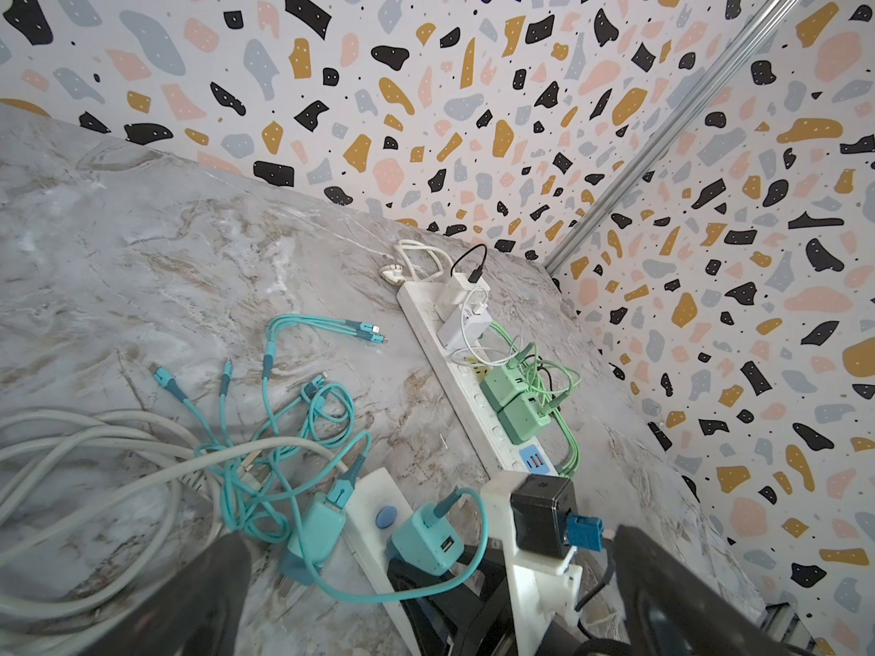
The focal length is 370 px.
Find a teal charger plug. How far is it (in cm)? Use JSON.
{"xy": [426, 543], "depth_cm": 24.4}
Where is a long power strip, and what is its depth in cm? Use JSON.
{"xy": [500, 454], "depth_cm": 40.3}
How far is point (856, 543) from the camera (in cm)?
54.5
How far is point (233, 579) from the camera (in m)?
0.086
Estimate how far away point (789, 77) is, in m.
0.615
